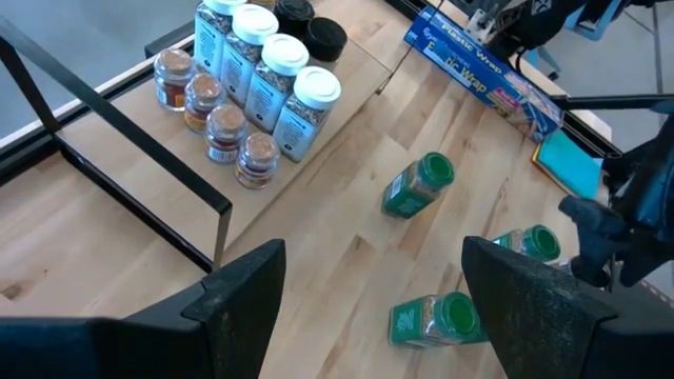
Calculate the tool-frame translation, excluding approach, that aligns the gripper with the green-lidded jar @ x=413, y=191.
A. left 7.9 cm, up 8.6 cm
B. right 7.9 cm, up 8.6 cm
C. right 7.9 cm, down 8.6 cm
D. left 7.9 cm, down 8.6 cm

C. right 7.9 cm, down 8.6 cm

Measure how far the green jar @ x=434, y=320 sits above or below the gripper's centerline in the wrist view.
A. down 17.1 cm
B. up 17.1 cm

A. down 17.1 cm

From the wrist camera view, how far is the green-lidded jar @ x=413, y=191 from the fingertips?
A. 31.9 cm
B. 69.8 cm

A. 31.9 cm

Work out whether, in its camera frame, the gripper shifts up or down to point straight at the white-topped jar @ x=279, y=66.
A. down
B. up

B. up

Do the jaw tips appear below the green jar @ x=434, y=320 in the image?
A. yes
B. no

B. no

